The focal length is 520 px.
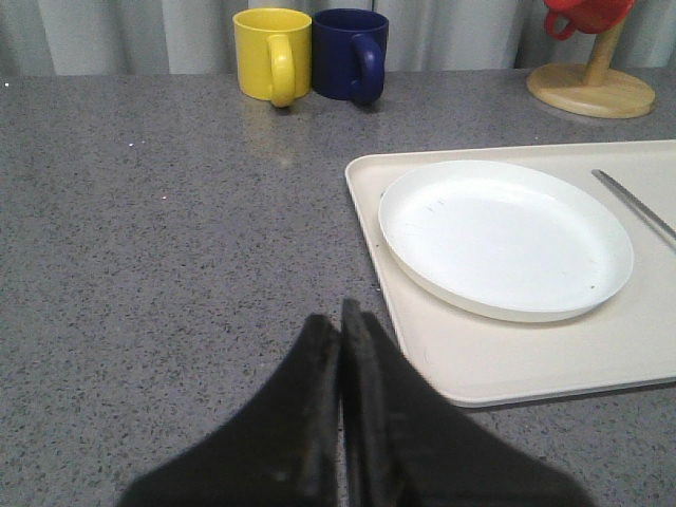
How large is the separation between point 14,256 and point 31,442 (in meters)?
0.16

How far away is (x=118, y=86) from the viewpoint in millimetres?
618

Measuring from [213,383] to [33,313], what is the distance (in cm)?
13.3

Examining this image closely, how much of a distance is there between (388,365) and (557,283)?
1.018ft

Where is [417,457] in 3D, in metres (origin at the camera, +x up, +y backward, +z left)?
(-0.028, -0.065, -0.010)

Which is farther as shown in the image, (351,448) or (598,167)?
(598,167)

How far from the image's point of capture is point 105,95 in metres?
0.60

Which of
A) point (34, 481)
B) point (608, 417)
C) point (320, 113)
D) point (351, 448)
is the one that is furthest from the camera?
point (320, 113)

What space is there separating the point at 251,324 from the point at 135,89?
40.5 cm

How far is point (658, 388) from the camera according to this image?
305 millimetres

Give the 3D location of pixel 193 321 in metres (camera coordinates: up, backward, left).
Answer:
(-0.058, -0.331, 0.092)

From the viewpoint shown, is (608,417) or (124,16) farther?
(124,16)

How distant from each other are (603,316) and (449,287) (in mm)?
101

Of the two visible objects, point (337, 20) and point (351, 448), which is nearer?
point (351, 448)

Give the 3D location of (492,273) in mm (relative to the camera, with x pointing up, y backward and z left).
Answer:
(-31, -375, -111)

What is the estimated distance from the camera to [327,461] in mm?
79

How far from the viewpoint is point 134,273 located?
364 millimetres

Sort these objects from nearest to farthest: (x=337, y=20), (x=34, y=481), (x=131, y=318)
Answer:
(x=34, y=481) < (x=131, y=318) < (x=337, y=20)

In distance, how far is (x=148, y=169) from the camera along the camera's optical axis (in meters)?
0.47

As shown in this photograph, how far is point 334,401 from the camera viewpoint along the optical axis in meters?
0.10

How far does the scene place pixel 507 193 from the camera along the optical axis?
456 mm

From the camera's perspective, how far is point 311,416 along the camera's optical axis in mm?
76

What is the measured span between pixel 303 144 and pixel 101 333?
275 millimetres
